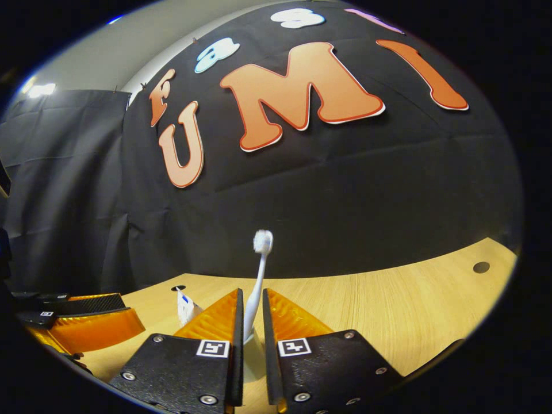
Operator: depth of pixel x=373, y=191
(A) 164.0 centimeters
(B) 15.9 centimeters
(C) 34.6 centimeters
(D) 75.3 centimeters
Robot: C
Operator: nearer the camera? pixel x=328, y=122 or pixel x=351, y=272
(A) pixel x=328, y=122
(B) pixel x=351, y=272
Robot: A
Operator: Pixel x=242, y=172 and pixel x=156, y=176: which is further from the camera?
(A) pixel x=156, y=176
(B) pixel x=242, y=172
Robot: A
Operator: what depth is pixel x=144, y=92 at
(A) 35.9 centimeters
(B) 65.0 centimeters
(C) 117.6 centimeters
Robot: B
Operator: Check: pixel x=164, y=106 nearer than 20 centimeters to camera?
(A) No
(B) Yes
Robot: A
